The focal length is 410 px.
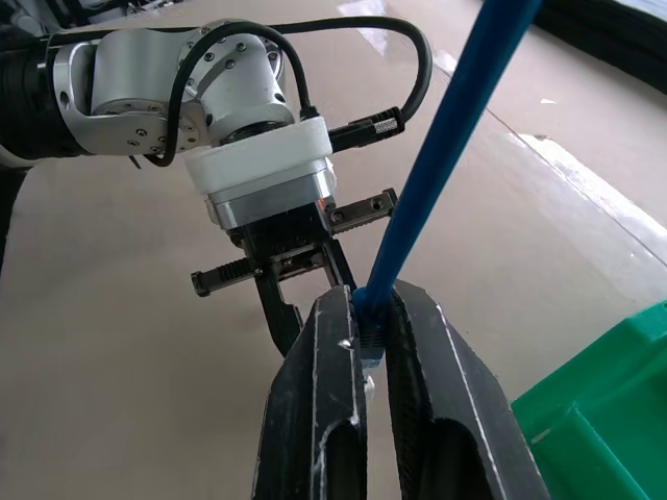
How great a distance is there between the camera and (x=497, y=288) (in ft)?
0.83

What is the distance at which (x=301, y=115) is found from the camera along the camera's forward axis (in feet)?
0.61

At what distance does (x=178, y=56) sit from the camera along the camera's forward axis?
0.21 meters

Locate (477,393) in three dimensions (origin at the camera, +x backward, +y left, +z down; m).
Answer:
(-0.063, -0.023, 0.022)

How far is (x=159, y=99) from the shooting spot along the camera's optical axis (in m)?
0.21

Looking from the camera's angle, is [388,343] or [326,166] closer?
[388,343]

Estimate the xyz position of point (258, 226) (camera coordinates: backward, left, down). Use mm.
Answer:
(-172, 29, -10)

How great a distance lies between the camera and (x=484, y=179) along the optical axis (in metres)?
0.32

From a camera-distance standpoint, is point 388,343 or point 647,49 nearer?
point 388,343

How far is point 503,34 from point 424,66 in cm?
15.1

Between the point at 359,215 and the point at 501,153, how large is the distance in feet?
0.66

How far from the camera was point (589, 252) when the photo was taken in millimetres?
267

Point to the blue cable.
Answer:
(443, 156)

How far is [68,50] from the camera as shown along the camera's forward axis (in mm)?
216

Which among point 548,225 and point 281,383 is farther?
point 548,225

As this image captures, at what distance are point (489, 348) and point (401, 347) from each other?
178 millimetres

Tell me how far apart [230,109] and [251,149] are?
0.04m

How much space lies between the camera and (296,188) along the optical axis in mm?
164
